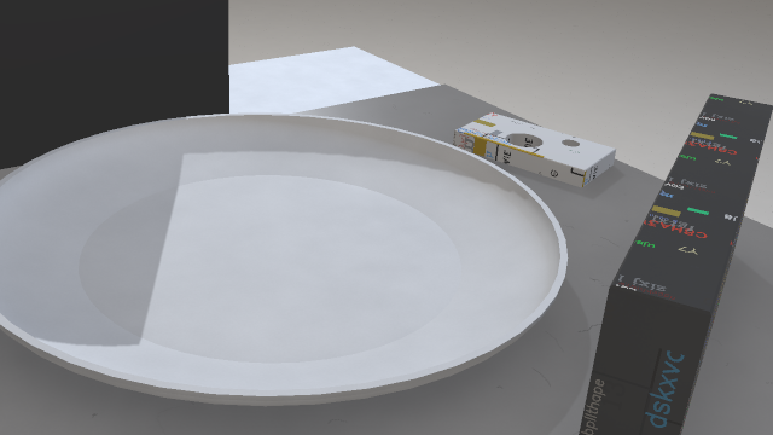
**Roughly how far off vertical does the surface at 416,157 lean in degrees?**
Roughly 61 degrees

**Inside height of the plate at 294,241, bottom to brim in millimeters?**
Roughly 20 mm

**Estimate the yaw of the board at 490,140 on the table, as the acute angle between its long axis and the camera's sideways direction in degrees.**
Roughly 35 degrees

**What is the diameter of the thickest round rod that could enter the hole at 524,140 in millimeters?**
Roughly 24 mm

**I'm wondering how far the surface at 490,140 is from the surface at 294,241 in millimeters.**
Roughly 169 mm

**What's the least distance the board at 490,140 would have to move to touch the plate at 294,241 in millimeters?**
Roughly 47 mm

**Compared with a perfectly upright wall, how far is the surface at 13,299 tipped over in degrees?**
Roughly 69 degrees

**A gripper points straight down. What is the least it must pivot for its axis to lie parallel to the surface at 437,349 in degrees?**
Roughly 75 degrees

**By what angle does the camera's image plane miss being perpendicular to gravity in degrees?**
Roughly 63 degrees

